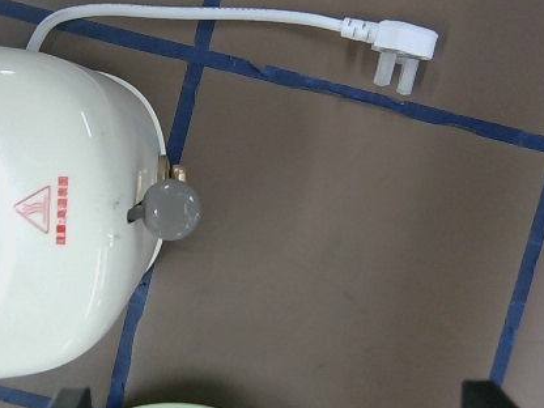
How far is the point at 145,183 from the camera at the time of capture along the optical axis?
27.0 centimetres

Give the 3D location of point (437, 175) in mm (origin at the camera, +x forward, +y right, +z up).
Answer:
(388, 104, 18)

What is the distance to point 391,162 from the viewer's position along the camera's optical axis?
15.14 inches

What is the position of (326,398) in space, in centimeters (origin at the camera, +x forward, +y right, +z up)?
(40.0, 3.5, -12.5)

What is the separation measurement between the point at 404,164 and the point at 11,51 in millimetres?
249

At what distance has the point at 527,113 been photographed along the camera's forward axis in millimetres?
388

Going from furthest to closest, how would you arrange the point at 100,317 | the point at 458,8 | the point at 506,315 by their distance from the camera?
the point at 506,315
the point at 458,8
the point at 100,317

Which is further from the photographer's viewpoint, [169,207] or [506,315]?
[506,315]

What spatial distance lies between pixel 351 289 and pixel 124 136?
0.673 ft

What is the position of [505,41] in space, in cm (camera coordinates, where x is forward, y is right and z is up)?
(38.1, 14.5, 10.2)

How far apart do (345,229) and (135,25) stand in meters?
0.183

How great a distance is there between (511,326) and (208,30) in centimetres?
27.0

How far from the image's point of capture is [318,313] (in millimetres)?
393

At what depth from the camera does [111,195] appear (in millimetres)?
224

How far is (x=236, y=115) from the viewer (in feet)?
1.224

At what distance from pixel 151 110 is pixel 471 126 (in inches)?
7.84

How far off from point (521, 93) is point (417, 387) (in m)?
0.199

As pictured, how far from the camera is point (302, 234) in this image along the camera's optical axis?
38.6 cm

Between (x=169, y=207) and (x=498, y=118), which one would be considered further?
(x=498, y=118)

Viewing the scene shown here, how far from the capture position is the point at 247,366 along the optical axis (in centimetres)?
39.3

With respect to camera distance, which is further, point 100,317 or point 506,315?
point 506,315

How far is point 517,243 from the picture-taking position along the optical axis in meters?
0.398

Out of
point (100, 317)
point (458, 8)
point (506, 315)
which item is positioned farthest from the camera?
point (506, 315)
